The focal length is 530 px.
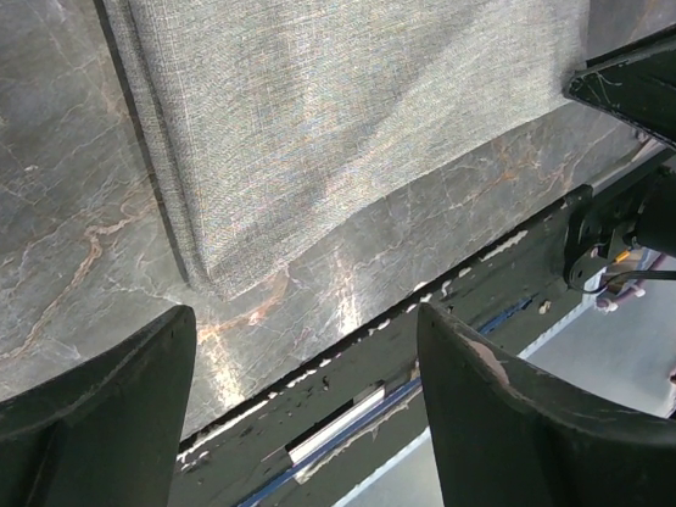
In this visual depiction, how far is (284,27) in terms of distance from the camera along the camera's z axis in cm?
18.8

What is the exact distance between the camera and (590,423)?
2.80 inches

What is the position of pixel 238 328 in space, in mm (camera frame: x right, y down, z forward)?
(-44, 33, 230)

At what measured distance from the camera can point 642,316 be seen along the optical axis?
58.7cm

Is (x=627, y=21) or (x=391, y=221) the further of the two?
(x=627, y=21)

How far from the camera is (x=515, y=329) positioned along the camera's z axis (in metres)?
0.397

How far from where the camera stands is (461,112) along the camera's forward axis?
26.5cm

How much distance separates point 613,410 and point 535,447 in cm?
1.6

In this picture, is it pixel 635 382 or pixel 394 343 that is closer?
pixel 394 343

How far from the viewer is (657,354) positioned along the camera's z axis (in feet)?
2.263

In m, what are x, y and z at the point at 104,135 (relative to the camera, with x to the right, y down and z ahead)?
(-0.075, -0.037, 0.163)

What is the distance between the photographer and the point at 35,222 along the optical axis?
160mm

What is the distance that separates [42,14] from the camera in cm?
14.0

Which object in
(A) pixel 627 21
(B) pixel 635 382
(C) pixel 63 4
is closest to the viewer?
(C) pixel 63 4

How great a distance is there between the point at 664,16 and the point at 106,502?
42.7cm

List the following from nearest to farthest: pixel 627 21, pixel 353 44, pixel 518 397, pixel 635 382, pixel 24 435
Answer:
pixel 24 435
pixel 518 397
pixel 353 44
pixel 627 21
pixel 635 382

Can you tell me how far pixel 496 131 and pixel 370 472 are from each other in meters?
0.225

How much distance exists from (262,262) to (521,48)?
17.6 cm

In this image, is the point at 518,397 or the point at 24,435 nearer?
the point at 24,435

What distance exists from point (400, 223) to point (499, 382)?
0.603ft

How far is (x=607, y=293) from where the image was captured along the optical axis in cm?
47.5

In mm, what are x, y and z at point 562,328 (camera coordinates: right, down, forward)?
(188, 63, 453)

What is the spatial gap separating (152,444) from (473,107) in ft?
0.740
